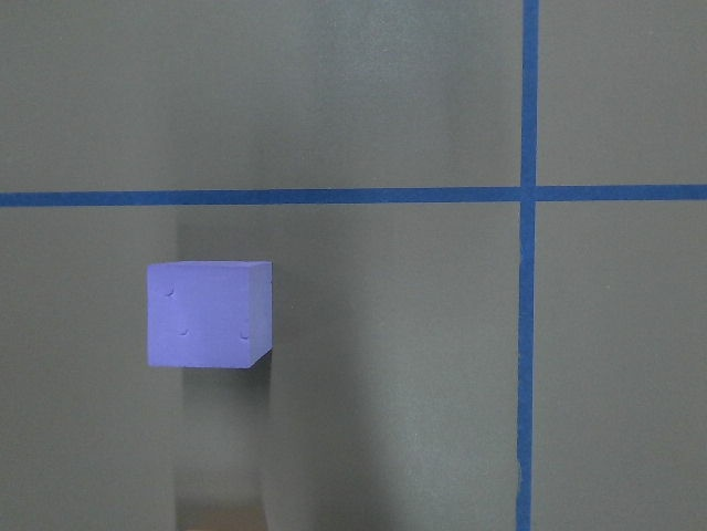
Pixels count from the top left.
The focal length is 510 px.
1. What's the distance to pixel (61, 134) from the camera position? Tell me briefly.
Somewhere near 0.358 m.
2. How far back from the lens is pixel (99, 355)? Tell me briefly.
Looks like 0.364 m.
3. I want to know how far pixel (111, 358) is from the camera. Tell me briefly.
Estimated at 0.363 m.
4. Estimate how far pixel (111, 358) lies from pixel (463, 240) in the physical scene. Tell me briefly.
Roughly 0.261 m in a straight line.
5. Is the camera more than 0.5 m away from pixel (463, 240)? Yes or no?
no
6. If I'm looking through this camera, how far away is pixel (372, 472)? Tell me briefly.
Depth: 0.354 m.
